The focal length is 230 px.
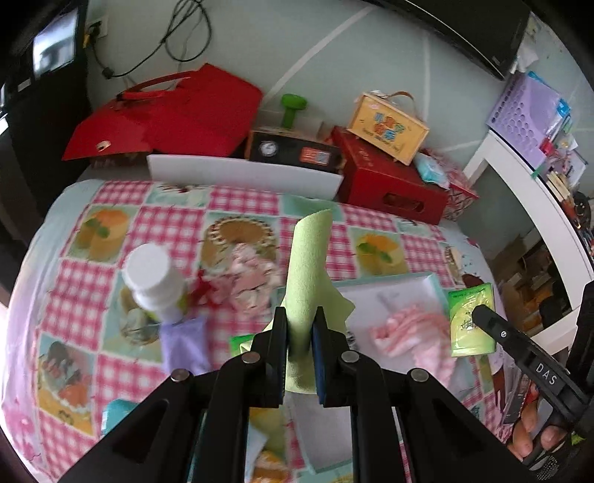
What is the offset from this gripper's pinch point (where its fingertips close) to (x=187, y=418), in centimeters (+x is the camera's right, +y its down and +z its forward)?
(-3.3, 1.6, -7.9)

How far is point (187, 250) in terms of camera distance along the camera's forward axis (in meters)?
0.300

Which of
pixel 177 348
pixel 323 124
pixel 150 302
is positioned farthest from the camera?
pixel 323 124

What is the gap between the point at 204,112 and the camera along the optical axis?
1.124 feet

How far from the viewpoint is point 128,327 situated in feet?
0.713

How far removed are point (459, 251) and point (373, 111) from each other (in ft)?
1.387

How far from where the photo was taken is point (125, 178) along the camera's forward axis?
1.445 feet

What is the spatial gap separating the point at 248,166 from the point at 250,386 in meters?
0.401

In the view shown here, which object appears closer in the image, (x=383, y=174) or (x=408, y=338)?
(x=408, y=338)

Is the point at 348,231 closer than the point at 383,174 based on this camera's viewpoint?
Yes

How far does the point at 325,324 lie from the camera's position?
0.100 meters

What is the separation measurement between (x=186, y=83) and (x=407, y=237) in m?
0.587

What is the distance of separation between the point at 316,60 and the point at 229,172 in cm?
41.6

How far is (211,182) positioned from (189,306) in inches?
10.47

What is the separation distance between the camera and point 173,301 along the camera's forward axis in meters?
0.201

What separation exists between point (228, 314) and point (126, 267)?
13.9 centimetres

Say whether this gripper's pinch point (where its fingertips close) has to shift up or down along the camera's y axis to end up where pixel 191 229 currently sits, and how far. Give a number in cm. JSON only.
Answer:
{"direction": "up", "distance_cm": 7.5}

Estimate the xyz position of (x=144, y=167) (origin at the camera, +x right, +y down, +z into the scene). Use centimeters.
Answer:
(-40.7, -23.7, 47.8)

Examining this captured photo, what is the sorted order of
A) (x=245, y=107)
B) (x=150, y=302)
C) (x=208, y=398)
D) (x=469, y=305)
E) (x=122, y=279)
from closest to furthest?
1. (x=208, y=398)
2. (x=469, y=305)
3. (x=150, y=302)
4. (x=122, y=279)
5. (x=245, y=107)

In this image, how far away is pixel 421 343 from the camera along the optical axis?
0.256 m

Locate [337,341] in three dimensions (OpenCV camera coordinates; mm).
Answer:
(17, 36, 91)

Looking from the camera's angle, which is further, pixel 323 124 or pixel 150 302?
pixel 323 124

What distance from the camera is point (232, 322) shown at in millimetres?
264

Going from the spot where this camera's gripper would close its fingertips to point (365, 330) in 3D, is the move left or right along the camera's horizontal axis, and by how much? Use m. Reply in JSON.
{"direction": "right", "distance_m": 0.097}

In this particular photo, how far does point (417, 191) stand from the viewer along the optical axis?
0.524 m

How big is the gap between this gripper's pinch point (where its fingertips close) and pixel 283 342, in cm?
4.1

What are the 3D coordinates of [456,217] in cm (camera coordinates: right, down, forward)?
(59.5, -14.2, 68.6)
